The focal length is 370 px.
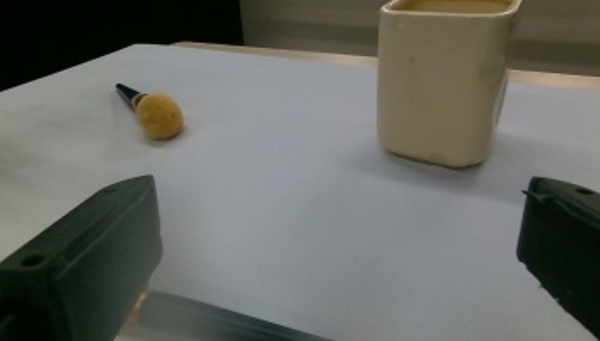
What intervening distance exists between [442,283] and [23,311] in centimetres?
17.9

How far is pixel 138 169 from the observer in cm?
31.0

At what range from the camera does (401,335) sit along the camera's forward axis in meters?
0.169

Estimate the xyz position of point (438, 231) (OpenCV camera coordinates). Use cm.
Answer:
(8.3, 3.6, 21.9)

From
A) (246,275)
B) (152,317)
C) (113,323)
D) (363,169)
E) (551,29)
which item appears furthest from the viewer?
(551,29)

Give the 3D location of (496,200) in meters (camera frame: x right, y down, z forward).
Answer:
(0.127, 0.019, 0.237)

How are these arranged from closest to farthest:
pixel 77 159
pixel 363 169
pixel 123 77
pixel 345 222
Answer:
pixel 345 222 → pixel 363 169 → pixel 77 159 → pixel 123 77

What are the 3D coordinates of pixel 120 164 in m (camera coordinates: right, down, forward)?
(-0.155, -0.005, 0.320)

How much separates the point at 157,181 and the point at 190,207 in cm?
5.0

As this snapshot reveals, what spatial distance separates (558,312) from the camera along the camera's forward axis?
0.169 metres

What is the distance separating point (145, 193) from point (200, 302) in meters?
0.118

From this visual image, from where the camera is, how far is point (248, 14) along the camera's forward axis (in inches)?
68.92

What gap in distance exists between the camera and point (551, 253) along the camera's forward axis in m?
0.079

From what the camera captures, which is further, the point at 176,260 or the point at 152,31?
the point at 152,31

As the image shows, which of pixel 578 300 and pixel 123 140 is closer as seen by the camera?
pixel 578 300

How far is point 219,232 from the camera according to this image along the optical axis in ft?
0.780

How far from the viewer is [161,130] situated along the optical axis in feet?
1.117

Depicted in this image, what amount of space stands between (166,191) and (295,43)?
1.562 meters

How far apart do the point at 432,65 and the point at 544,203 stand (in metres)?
0.171

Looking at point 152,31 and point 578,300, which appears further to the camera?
point 152,31

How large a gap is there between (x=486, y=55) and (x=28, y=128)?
449 millimetres

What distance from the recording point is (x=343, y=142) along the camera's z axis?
315 millimetres

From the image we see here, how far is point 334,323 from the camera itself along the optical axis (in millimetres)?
177
